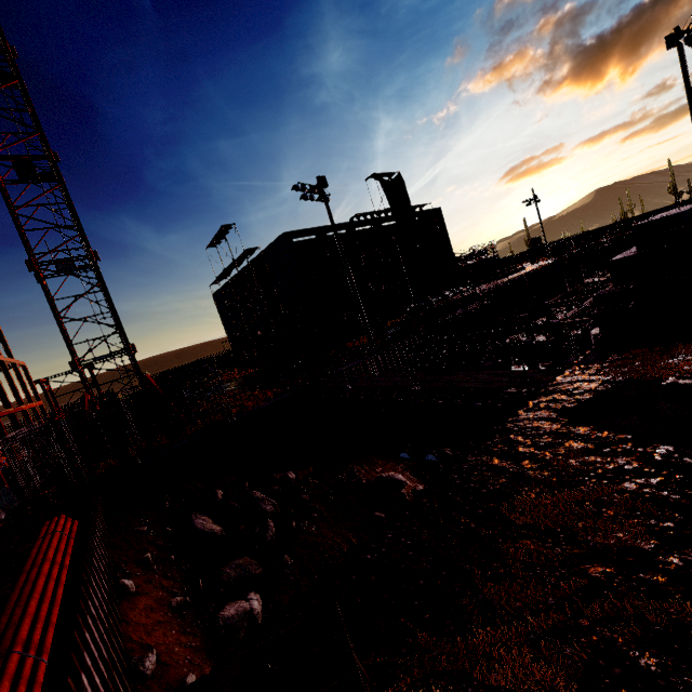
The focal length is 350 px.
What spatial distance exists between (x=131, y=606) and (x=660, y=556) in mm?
11284

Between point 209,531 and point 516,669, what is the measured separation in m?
11.1

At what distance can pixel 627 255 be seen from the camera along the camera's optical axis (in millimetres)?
9750

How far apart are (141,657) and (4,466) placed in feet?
89.7

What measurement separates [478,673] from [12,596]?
709cm

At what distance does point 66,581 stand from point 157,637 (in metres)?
2.88

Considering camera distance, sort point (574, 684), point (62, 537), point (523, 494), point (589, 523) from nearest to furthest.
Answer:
point (574, 684) < point (589, 523) < point (523, 494) < point (62, 537)

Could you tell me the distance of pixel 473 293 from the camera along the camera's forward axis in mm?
28281

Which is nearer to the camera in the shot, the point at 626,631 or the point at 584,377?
the point at 626,631

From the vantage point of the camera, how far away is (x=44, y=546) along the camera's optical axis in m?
7.16

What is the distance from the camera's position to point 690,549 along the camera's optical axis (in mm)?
3520

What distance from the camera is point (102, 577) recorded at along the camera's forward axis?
831 cm

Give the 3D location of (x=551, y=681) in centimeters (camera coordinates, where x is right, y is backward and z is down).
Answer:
(169, -284, 276)

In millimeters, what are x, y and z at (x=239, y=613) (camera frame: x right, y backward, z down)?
(-2782, -9039, 6991)

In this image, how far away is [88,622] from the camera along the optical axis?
6.15 meters

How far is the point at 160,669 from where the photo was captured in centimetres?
756

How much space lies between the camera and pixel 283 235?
108 ft

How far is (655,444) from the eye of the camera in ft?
17.1

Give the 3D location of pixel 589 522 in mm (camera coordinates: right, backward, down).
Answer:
(2995, -4250, 2171)

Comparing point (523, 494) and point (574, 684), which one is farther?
point (523, 494)

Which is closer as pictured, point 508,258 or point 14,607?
point 14,607

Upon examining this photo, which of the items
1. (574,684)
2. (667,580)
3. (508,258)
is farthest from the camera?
(508,258)

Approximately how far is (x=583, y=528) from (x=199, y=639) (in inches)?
378
